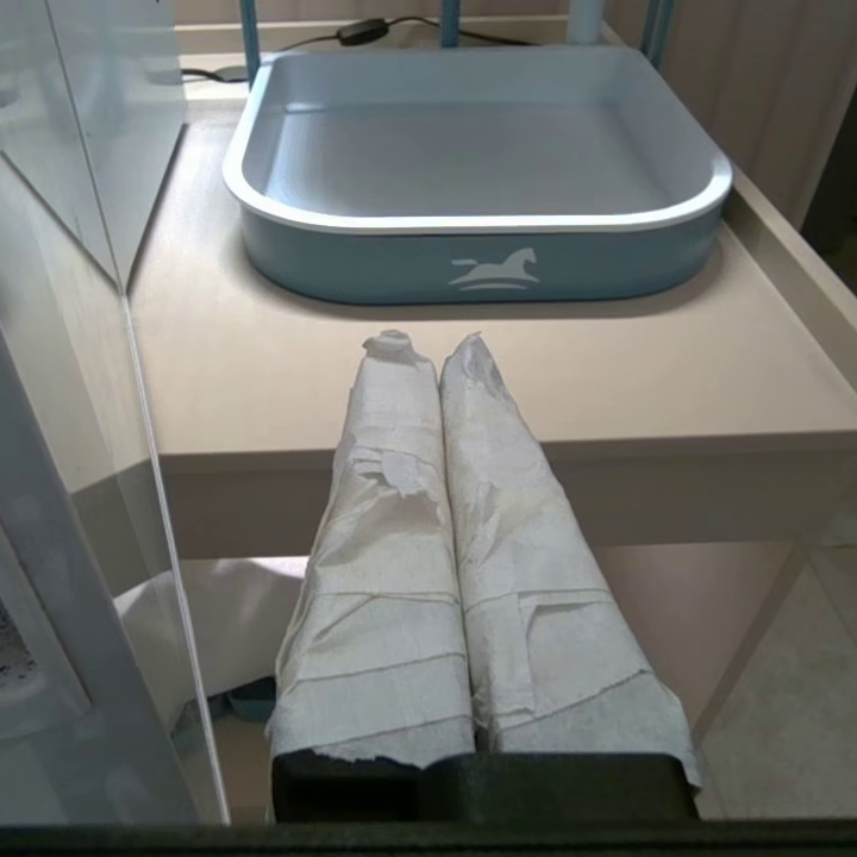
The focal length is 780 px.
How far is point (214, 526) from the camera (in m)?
0.46
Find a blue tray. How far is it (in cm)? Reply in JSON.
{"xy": [479, 179], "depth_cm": 63.8}
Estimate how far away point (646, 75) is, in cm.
66.9
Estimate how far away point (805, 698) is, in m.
1.24
